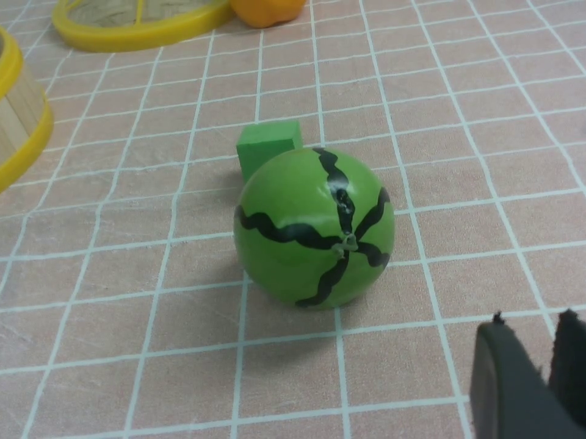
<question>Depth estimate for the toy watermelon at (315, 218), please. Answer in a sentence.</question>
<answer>The range from the camera to the toy watermelon at (315, 218) is 23.3 centimetres.</answer>
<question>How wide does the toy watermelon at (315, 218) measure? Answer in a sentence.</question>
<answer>Width-wise, the toy watermelon at (315, 218) comes in at 7.3 centimetres.</answer>
